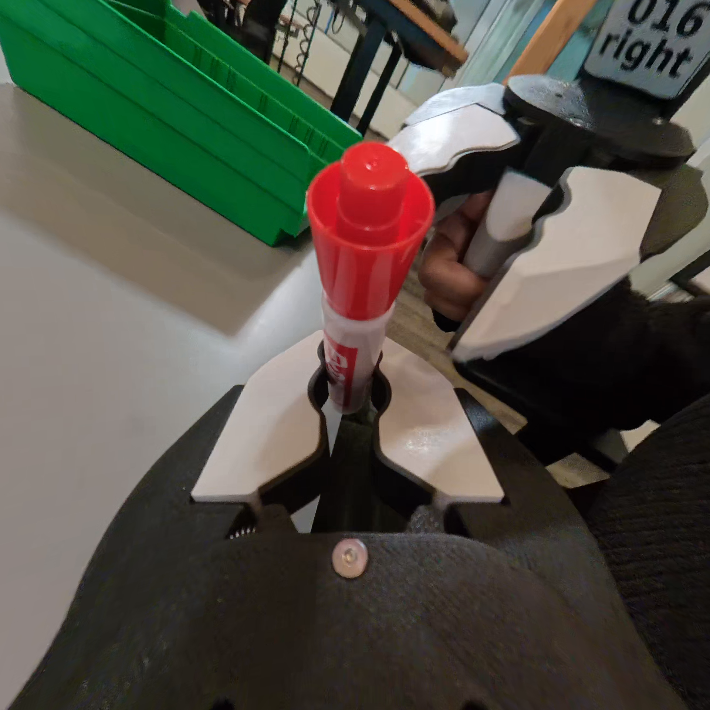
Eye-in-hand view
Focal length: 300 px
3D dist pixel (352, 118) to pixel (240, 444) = 511.7 cm.
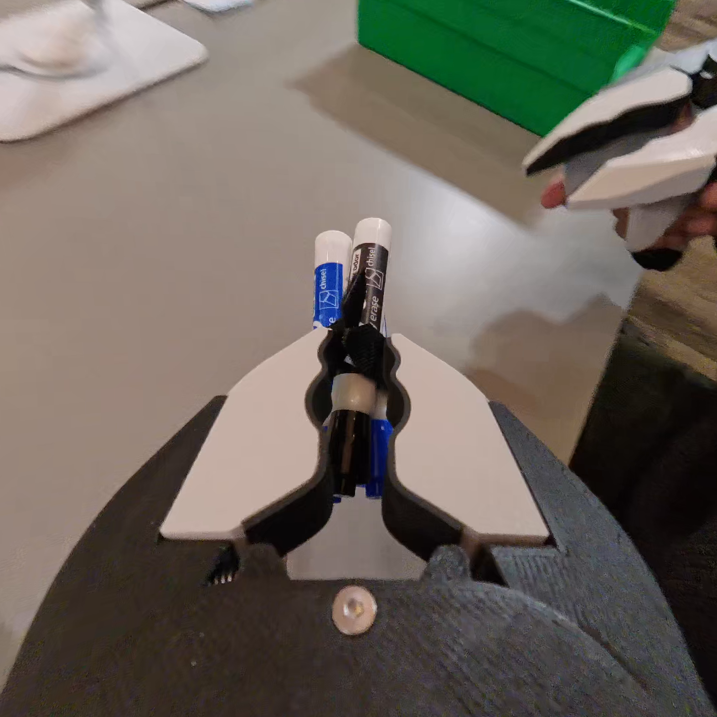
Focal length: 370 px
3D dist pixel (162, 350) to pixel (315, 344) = 15.4 cm.
